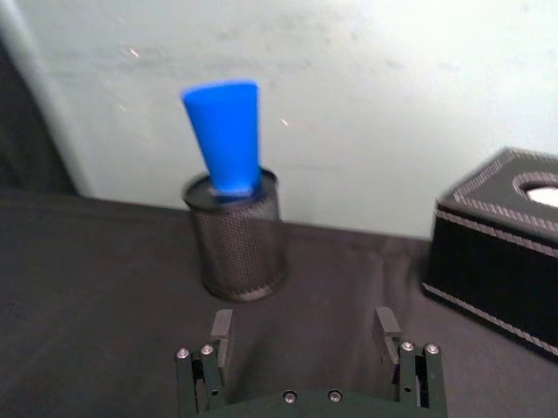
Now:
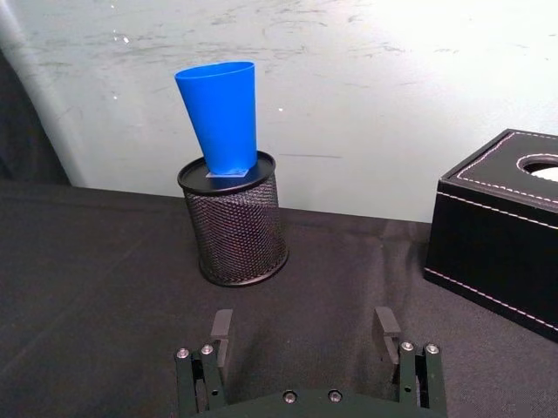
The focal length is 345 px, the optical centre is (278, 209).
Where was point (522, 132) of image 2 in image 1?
[519, 150]
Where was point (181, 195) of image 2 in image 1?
[186, 208]
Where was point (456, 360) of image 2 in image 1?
[453, 377]
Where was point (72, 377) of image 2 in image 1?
[76, 387]
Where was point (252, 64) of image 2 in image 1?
[256, 86]
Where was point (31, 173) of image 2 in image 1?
[39, 181]
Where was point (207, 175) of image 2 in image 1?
[212, 191]
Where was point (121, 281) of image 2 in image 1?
[125, 292]
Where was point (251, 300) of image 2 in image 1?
[252, 312]
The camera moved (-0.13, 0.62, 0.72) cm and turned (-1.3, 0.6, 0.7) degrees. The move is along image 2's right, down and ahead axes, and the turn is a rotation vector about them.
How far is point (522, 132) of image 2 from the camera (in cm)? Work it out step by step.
In image 1: (519, 150)
Lens distortion: small
With the camera's turn undone = (519, 150) rotated by (1.3, -0.6, -0.7) degrees = (514, 139)
Parallax in x = 514 - 522 = -8 px, too small to triangulate
Depth ≈ 29.6 cm
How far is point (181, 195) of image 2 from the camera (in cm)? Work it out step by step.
In image 1: (186, 208)
Lens distortion: small
With the camera's turn undone = (186, 208) rotated by (1.3, -0.6, -0.7) degrees = (182, 201)
Parallax in y = 201 - 195 = 6 px, too small to triangulate
Depth ≈ 85.7 cm
